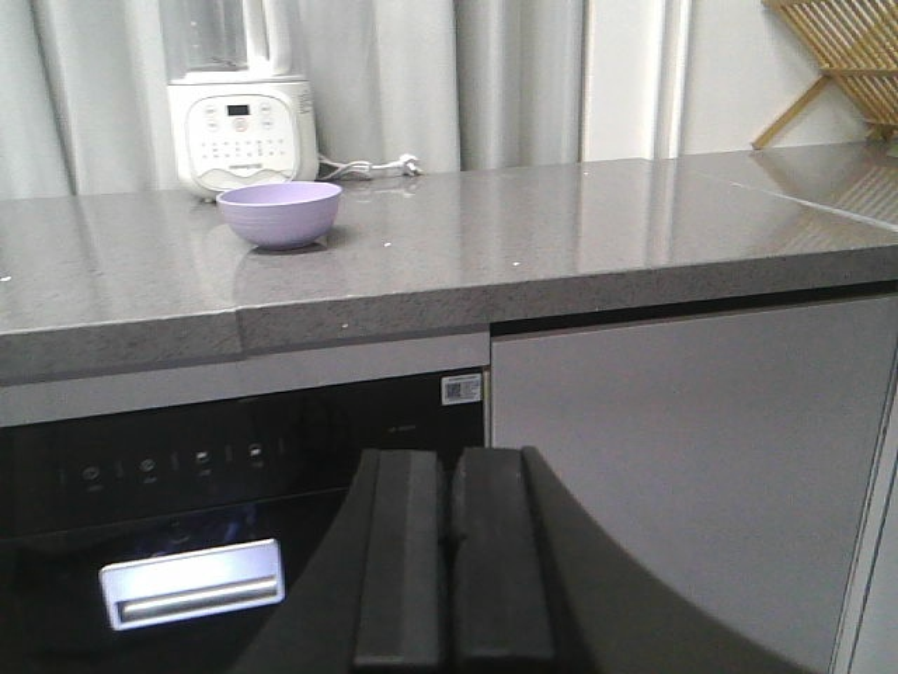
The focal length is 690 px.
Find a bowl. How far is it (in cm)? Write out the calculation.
Pixel: (282, 216)
Opposite edges: (227, 221), (336, 211)
Apparent span = √((336 - 227)² + (221 - 211)²) = 109 px
Physical span ≈ 11.5 cm
Depth = focal length · physical span / apparent span = 690 · 11.5 / 109 = 72.8 cm
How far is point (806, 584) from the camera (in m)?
0.85
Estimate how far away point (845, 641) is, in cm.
88.9
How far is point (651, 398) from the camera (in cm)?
72.2
